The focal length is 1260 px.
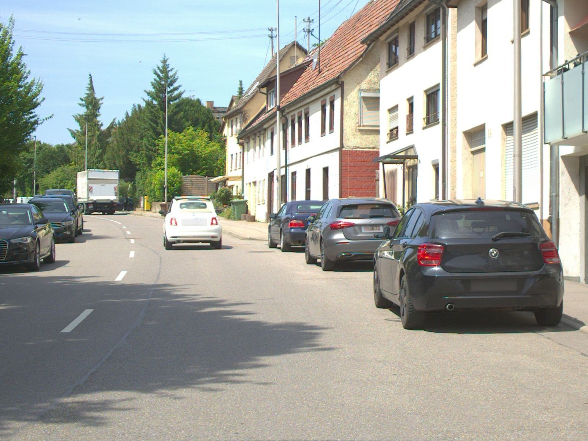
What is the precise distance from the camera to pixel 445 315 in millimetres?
13910

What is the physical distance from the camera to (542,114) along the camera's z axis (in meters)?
25.6

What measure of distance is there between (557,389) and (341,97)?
119ft

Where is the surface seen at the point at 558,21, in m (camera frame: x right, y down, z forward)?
(5.14, -3.84, 24.41)

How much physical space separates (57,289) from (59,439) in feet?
44.1

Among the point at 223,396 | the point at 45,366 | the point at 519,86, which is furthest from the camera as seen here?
the point at 519,86

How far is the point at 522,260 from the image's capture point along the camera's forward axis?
13.4 meters

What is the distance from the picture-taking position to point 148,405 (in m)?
9.51

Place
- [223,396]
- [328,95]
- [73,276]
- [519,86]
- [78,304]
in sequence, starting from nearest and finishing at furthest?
[223,396]
[78,304]
[73,276]
[519,86]
[328,95]

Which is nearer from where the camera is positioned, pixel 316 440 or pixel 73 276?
pixel 316 440

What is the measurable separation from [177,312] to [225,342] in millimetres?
3641

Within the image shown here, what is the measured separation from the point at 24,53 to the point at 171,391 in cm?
3565

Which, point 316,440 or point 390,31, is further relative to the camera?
point 390,31

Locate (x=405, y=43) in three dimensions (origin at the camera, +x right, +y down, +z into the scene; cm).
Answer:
(369, -579, 4148)

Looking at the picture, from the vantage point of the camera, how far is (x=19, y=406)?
934cm

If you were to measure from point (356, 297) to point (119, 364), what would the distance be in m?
7.33

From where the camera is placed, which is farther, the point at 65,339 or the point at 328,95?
the point at 328,95

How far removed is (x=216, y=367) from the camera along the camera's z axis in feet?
37.2

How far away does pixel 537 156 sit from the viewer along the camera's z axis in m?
26.5

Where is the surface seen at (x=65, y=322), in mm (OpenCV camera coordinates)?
(-2847, 1260, 15689)

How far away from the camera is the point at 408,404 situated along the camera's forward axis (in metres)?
9.27

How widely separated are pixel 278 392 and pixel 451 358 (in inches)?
93.7

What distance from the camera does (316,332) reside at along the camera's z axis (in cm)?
1419
